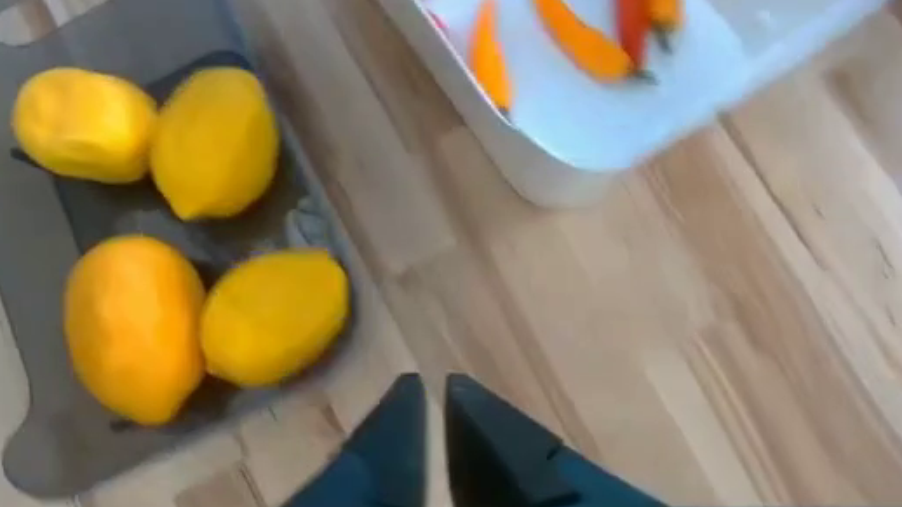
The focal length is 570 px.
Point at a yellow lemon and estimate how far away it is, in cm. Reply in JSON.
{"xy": [84, 114], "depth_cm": 24.1}
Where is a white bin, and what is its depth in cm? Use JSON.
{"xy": [585, 128], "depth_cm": 25.8}
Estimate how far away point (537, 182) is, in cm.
22.7
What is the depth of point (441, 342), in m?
0.261
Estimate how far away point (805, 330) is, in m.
0.244
